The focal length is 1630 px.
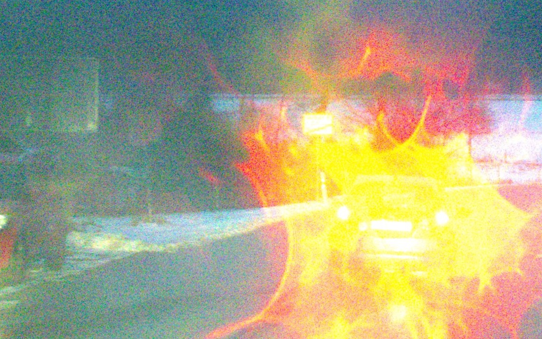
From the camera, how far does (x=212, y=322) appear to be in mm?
15957

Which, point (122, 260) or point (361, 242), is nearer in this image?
point (361, 242)

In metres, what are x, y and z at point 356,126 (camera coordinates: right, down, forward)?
(2.55, -1.27, 48.97)

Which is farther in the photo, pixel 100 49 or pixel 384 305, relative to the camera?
pixel 100 49

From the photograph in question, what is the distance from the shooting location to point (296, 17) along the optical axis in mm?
48987

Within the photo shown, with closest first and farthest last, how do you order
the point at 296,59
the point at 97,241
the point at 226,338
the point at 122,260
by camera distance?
the point at 226,338 < the point at 122,260 < the point at 97,241 < the point at 296,59

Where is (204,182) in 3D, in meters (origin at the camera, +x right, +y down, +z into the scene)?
(-2.51, 0.48, 61.67)

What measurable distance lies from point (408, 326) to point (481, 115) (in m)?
54.4

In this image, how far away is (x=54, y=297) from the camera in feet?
61.1

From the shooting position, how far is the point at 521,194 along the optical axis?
23979 millimetres

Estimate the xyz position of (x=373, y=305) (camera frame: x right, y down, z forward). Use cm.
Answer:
(130, 172, 2062)

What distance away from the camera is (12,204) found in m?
19.6

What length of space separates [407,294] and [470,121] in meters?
54.3

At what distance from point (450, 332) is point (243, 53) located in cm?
2918

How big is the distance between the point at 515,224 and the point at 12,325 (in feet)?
20.6

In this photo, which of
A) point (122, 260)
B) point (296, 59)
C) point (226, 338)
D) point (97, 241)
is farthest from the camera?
point (296, 59)

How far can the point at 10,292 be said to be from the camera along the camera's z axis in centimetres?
1916

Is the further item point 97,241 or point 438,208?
point 97,241

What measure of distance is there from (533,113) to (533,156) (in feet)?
2.08

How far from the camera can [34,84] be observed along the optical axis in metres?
27.8

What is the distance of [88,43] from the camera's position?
27755mm

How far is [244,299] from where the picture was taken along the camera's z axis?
736 inches

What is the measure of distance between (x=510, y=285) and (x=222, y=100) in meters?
26.0
